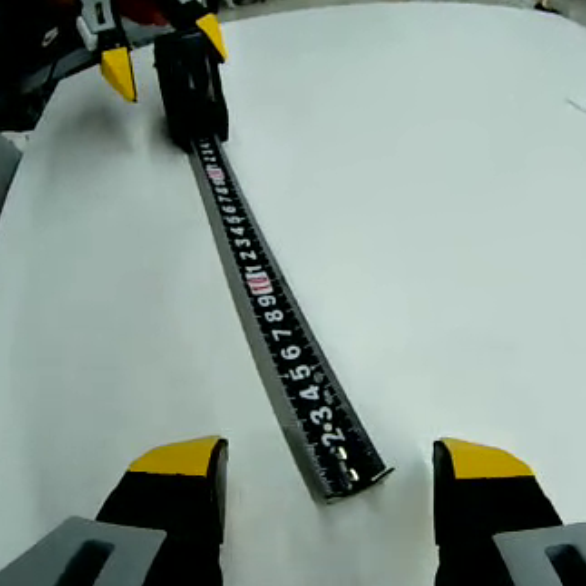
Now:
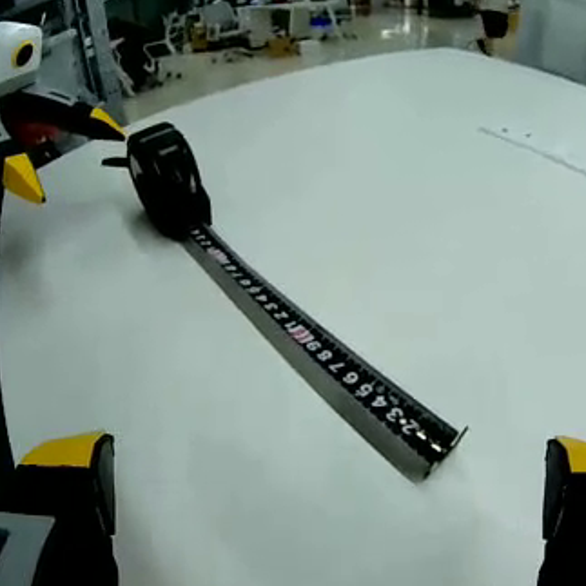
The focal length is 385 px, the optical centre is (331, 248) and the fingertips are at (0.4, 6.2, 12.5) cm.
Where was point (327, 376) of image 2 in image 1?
[264, 344]
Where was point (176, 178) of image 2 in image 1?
[189, 84]
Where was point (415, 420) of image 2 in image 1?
[343, 431]
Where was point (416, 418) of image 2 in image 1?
[344, 428]
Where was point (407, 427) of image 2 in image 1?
[329, 436]
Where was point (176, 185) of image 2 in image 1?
[190, 92]
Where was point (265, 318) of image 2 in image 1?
[229, 255]
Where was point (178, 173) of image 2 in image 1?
[191, 78]
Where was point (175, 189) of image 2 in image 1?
[189, 95]
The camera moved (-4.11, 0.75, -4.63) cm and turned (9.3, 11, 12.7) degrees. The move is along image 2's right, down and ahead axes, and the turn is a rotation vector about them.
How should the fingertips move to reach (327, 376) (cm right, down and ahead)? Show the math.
Match in image 1: (264, 344)
Lens distortion: small
With the camera's turn undone = (264, 344) rotated by (-9.3, -11, -12.7) degrees = (211, 443)
Parallax in x = 211 - 327 = -116 px
Pixels from centre = 211 - 331 = -120 px
Depth = (focal length * move right - pixels from centre * move ahead) / parallax = (385 * (-4.11) - (-120) * (-4.63)) / (-116) = (-1582.35 - 555.6) / (-116) = -2137.95 / (-116) = 18.4 cm
Right of the camera: about -0.2 cm
Down from the camera: about 6.4 cm
From the fingertips = (right, down, depth) - fingertips = (-0.2, 6.4, 18.4) - (0.4, 6.2, 12.5) = (-0.6, 0.2, 5.9) cm
Would the fingertips close on that exact spot? no
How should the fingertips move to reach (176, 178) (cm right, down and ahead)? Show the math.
Match in image 1: (189, 84)
Lens distortion: significant, but it mostly cancels in the depth
With the camera's turn undone = (189, 84) rotated by (-9.3, -11, -12.7) degrees = (79, 185)
Parallax in x = 79 - 176 = -97 px
Pixels from centre = 79 - 331 = -252 px
Depth = (focal length * move right - pixels from centre * move ahead) / parallax = (385 * (-4.11) - (-252) * (-4.63)) / (-97) = (-1582.35 - 1166.76) / (-97) = -2749.11 / (-97) = 28.3 cm
Right of the camera: about -12.2 cm
Down from the camera: about -5.5 cm
From the fingertips = (right, down, depth) - fingertips = (-12.2, -5.5, 28.3) - (0.4, 6.2, 12.5) = (-12.6, -11.7, 15.8) cm
Would the fingertips close on that exact spot? no
